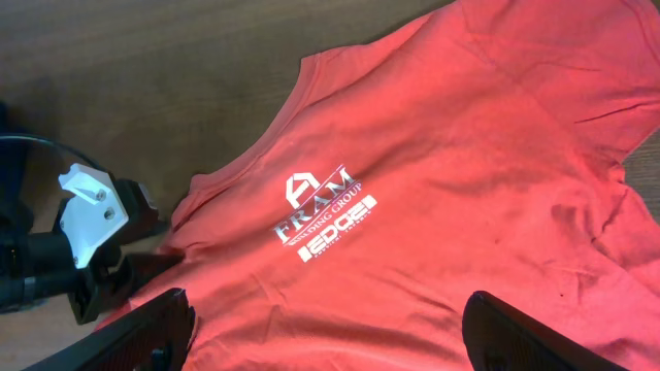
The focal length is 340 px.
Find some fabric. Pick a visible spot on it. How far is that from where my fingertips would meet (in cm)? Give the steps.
Where the fingertips would meet: at (326, 307), depth ≈ 9.5 cm
Fabric: at (425, 189), depth ≈ 33.8 cm
Forward = object depth - fingertip depth = 33.8 - 9.5 = 24.3 cm
Right of the fingertips ≈ 10.0 cm
Down from the fingertips ≈ -3.0 cm
Distance = √(forward² + right² + down²) = √(24.3² + 10.0² + (-3.0)²) = 26.4 cm
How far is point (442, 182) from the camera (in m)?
0.34
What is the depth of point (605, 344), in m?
0.29
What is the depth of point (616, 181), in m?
0.30
